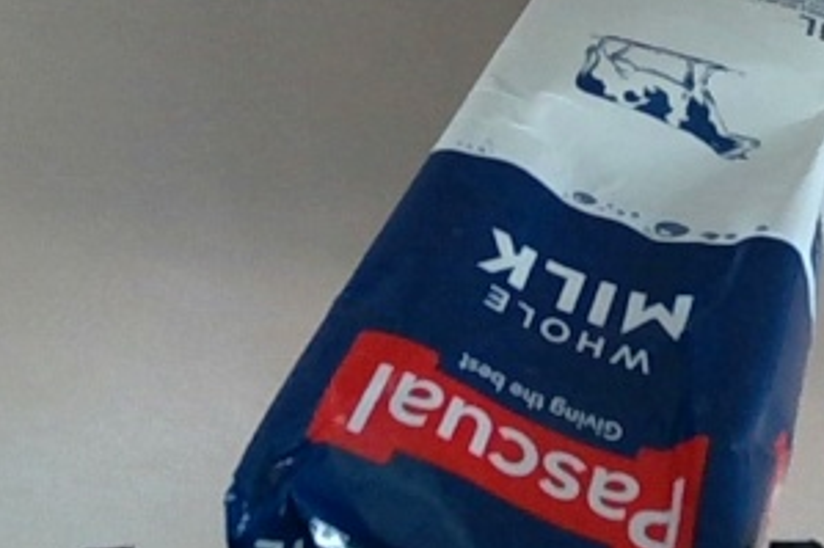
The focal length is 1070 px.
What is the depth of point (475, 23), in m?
0.301
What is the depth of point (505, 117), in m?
0.206
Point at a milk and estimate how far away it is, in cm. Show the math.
Pixel: (571, 392)
Edges: (302, 358), (788, 455)
Apparent span = sqrt((788 - 302)^2 + (455 - 358)^2) = 496 px
Physical span: about 7.6 cm
Distance = focal length * physical span / apparent span = 1070 * 7.6 / 496 = 16.4 cm
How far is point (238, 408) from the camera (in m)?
0.422
